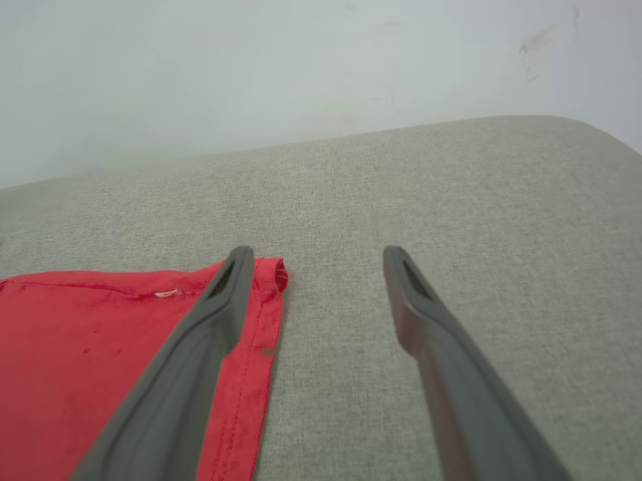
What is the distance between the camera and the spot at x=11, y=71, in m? Looks like 0.46 metres.
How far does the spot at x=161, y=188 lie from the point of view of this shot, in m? Maybe 0.33 metres.
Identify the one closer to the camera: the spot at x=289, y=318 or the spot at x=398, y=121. The spot at x=289, y=318, it seems.
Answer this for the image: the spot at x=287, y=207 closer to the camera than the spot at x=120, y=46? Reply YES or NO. YES
